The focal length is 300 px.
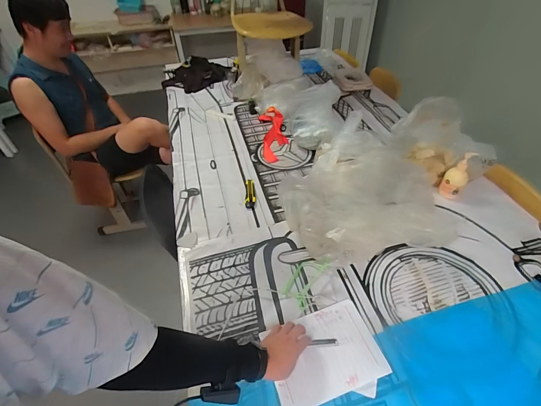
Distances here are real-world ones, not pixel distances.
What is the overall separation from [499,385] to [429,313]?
196mm

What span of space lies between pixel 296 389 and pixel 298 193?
52.6cm

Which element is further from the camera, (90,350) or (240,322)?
(240,322)

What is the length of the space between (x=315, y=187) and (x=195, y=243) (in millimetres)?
446

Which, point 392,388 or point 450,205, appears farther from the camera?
point 450,205

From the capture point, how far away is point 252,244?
37.86 inches

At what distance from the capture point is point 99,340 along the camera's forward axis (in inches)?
12.09

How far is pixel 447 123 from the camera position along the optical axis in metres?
1.214

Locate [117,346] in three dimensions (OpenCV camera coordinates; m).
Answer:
(-0.166, 0.156, 0.326)

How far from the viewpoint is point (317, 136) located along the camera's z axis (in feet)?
3.990

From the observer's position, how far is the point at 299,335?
0.665 m

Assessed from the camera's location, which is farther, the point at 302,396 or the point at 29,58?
the point at 29,58

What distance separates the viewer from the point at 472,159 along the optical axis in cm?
105.2

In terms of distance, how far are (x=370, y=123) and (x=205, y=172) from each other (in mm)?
873

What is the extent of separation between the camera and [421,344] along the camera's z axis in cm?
70.3

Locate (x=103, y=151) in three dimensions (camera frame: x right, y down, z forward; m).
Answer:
(-0.913, -0.283, 1.668)

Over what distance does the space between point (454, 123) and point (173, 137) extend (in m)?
1.268

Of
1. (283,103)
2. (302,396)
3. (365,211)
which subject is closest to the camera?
(302,396)

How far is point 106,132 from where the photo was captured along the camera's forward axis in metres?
1.653

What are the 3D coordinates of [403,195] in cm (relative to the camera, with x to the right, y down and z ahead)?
(44.2, -2.3, 96.6)

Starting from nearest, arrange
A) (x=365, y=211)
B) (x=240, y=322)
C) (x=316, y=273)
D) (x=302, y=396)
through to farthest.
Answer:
(x=302, y=396), (x=240, y=322), (x=316, y=273), (x=365, y=211)

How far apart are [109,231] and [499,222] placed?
2204 mm

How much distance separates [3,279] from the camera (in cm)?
22.1
